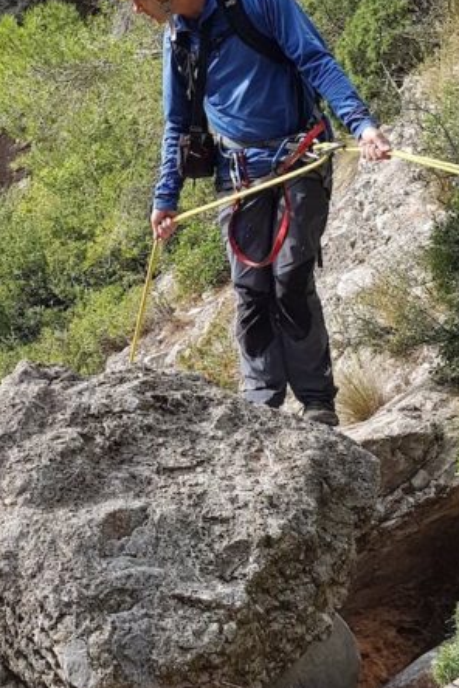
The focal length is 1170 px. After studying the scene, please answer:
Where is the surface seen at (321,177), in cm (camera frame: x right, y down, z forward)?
(38, -69, 502)

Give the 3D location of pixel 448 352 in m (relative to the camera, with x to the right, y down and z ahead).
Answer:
(1.13, 0.05, 6.16)

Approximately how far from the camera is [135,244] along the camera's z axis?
11144 mm

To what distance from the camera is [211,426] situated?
422 cm

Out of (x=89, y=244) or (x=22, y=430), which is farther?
(x=89, y=244)

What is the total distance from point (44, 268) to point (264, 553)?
824 cm

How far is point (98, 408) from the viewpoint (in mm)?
4145

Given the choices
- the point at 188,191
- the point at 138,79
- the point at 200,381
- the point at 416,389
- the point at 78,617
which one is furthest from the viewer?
the point at 138,79

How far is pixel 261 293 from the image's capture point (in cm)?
517

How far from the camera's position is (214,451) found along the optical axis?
412cm

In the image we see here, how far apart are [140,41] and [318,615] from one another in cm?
1110

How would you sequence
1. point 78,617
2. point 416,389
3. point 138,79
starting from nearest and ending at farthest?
point 78,617 < point 416,389 < point 138,79

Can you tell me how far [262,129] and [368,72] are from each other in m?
5.43

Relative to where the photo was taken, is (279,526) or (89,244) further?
(89,244)

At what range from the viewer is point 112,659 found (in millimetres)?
3481

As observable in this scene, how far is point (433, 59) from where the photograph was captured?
9455 mm

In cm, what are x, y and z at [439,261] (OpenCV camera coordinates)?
(111, -43, 635)

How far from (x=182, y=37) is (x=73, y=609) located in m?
2.48

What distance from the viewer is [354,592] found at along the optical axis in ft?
18.5

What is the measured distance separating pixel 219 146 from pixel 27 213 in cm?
784

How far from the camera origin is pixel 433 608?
19.4ft

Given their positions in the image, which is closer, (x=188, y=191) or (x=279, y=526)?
(x=279, y=526)

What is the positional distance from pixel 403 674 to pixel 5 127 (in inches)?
435
